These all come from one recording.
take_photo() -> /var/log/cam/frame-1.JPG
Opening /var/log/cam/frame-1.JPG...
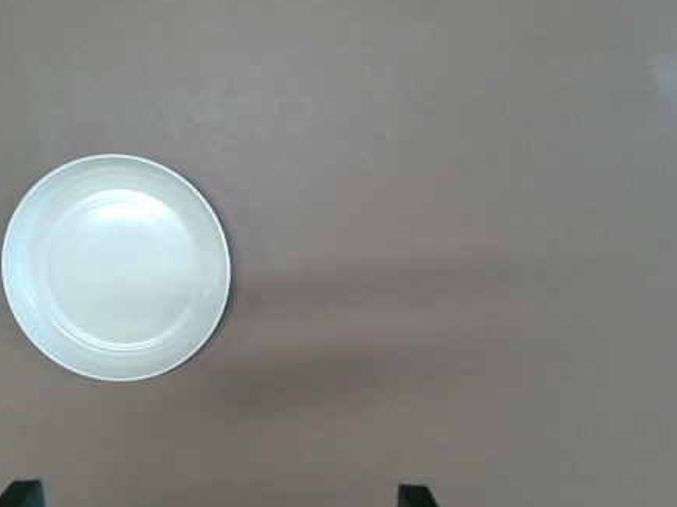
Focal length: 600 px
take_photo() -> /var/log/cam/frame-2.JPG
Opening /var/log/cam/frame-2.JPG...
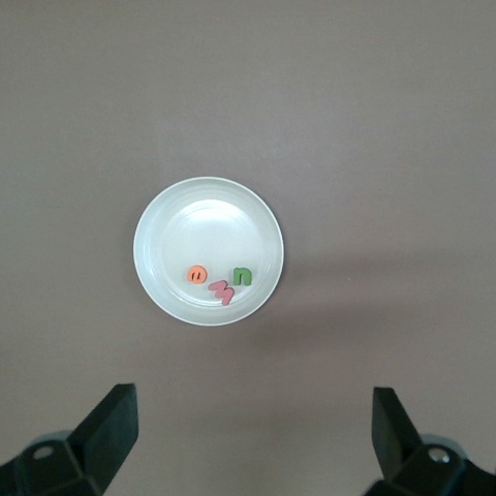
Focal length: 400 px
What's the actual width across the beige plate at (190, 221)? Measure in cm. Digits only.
20

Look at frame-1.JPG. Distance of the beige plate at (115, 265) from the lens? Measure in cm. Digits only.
54

